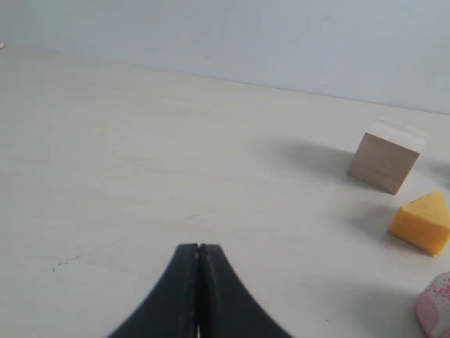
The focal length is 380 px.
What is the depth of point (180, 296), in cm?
8.5
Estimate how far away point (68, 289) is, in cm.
29.8
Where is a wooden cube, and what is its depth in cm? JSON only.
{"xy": [388, 152], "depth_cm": 43.6}
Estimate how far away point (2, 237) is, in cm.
33.1
